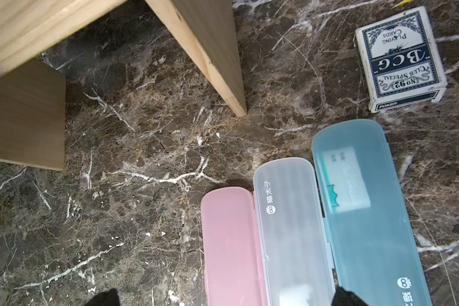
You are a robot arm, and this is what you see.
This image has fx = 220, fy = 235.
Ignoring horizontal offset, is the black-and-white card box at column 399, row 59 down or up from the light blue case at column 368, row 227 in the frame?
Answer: up
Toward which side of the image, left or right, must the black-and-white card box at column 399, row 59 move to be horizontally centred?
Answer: left
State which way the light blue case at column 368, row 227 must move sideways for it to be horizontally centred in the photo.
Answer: left
